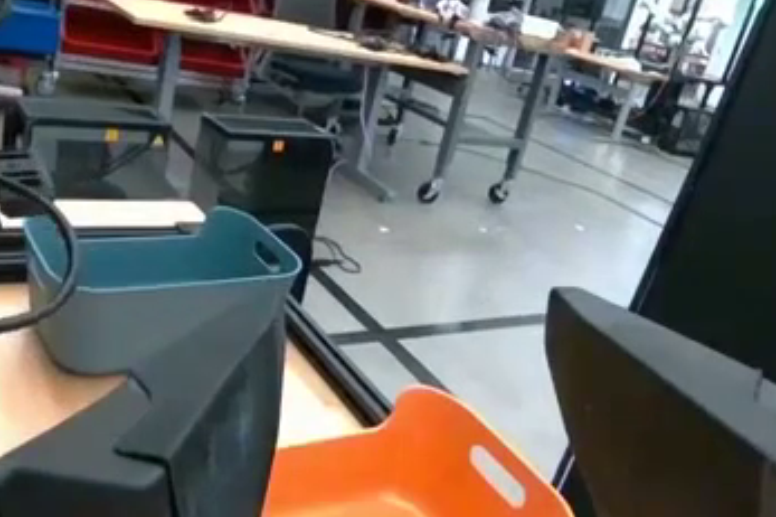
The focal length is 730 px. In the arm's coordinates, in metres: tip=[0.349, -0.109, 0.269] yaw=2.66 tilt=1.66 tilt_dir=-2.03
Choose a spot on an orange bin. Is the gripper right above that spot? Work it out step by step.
Orange bin: at (410, 509)
Spot straight below the gripper: below the picture
Offset right in the picture ≈ 0.079 m
Offset up in the picture ≈ 0.289 m
Picture right, in the arm's axes = (cos(yaw), sin(yaw)) = (cos(2.66), sin(2.66)) = (-0.886, 0.463)
Picture up, in the arm's axes = (-sin(yaw), cos(yaw)) = (-0.463, -0.886)
Move = offset right × picture right + offset up × picture up = 0.079 × (-0.886, 0.463) + 0.289 × (-0.463, -0.886) = (-0.204, -0.219) m
Target = tip + move = (0.349, -0.109) + (-0.204, -0.219) = (0.145, -0.328) m
Distance to move = √((-0.204)² + (-0.219)²) = 0.299 m
Lined up (within 0.02 m)? 0.299 ≥ 0.02, so no
